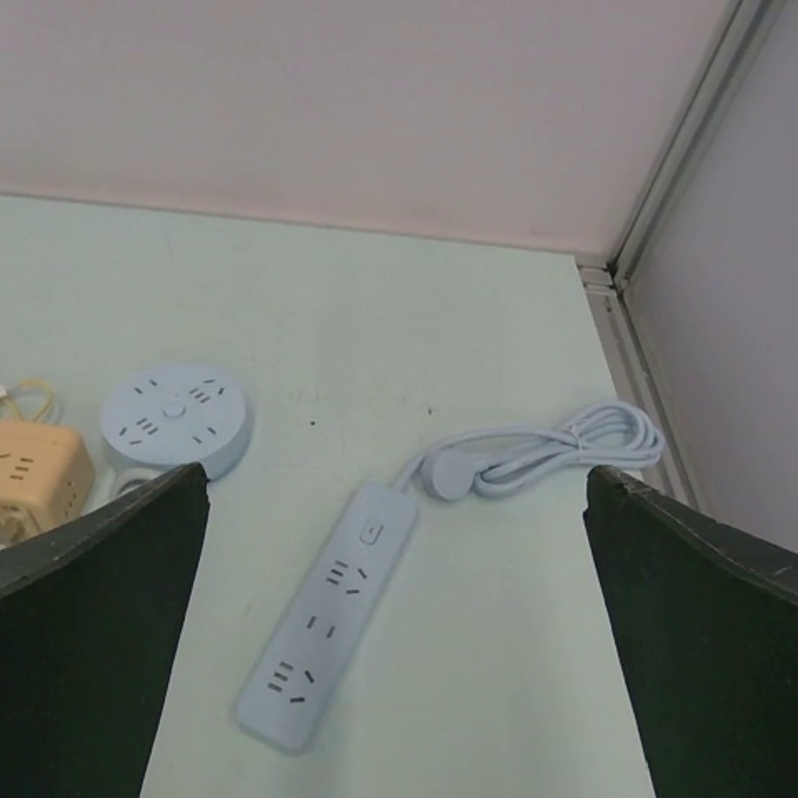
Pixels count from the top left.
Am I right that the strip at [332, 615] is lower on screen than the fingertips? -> Yes
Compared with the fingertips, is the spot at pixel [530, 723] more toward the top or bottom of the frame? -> Bottom
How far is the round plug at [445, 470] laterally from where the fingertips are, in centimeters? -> Right: 3.4 centimeters
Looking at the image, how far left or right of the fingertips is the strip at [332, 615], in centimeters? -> Left: 3.8 centimeters
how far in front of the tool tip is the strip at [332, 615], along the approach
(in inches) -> 2.5 inches
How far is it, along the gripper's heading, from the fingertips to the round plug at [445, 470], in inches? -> 6.8 inches
